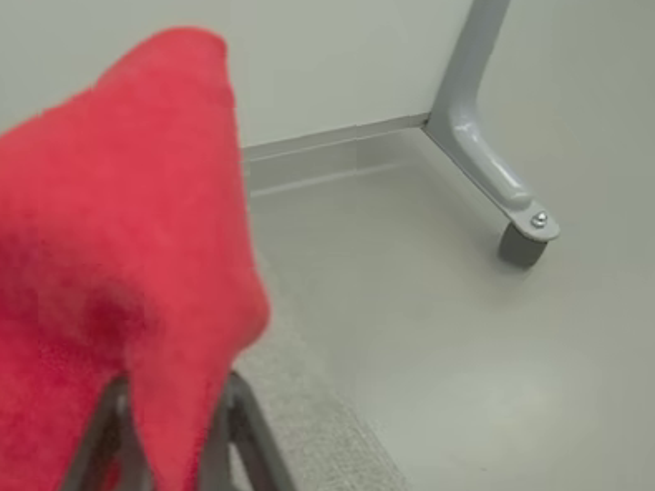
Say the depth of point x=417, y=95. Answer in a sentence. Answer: I'd say 101.2 cm.
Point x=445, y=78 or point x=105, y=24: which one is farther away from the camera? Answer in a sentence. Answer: My answer is point x=445, y=78.
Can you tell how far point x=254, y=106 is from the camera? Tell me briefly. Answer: Close to 87.3 cm.
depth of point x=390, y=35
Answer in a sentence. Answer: Its depth is about 92.3 cm.
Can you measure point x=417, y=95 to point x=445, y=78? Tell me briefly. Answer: Just about 3.5 cm.
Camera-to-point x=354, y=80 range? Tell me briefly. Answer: Approximately 93.7 cm.
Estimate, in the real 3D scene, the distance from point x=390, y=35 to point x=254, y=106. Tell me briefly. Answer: roughly 16.5 cm
